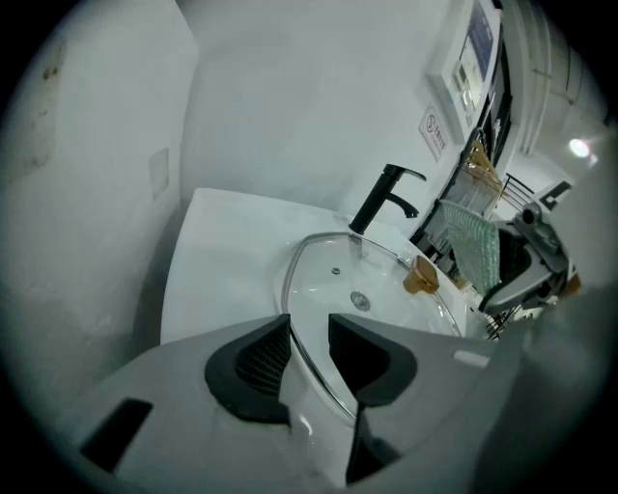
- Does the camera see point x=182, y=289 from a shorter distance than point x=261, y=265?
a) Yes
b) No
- a
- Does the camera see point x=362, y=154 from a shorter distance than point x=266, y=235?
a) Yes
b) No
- b
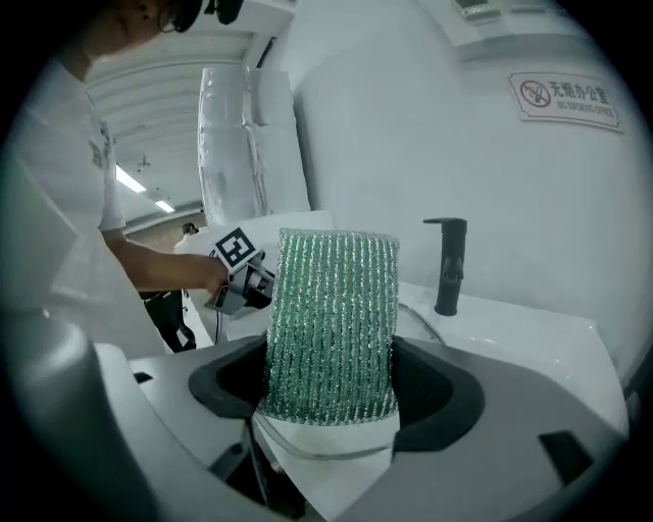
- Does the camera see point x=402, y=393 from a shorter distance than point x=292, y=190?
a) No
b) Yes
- b
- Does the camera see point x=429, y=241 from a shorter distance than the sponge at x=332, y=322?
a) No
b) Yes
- a
